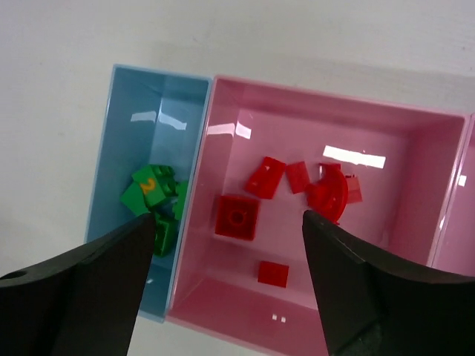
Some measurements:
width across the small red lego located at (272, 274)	24 millimetres
